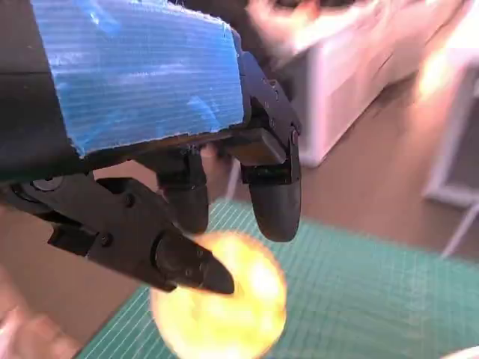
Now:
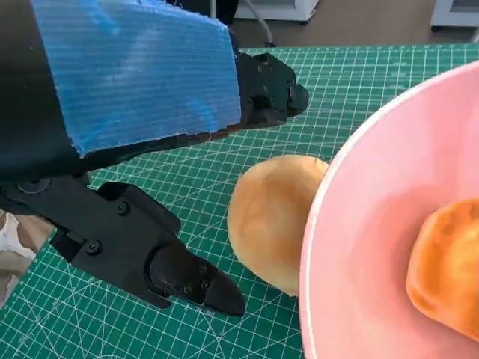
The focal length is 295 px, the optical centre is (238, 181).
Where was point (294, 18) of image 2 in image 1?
[305, 161]
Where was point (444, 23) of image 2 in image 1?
[434, 197]
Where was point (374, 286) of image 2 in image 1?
out of view
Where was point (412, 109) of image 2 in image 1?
out of view
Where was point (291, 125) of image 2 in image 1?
[315, 308]
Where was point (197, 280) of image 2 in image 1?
on the gripper
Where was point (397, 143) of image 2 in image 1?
out of view
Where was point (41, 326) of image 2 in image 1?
out of view
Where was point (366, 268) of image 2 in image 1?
out of view
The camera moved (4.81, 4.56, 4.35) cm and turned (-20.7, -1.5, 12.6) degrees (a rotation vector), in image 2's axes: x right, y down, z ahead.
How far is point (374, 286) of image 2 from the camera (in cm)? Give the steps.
Match in image 1: out of view, so can't triangulate
Depth ≈ 14.3 cm
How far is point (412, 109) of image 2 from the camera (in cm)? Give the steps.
Match in image 1: out of view, so can't triangulate
Depth ≈ 12.5 cm
